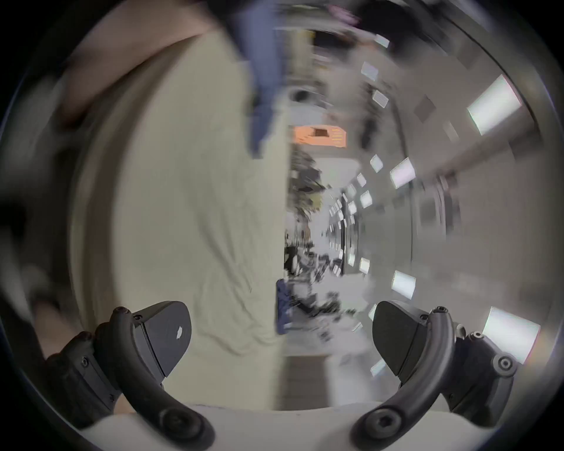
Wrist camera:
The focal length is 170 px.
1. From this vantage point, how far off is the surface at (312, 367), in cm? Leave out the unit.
98.5
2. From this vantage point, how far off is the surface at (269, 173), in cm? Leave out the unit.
57.9
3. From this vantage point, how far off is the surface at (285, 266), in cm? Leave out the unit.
427.1
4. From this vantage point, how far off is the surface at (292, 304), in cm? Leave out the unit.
278.8
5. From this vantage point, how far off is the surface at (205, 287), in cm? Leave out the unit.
21.4
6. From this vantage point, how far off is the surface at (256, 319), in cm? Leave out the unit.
45.1
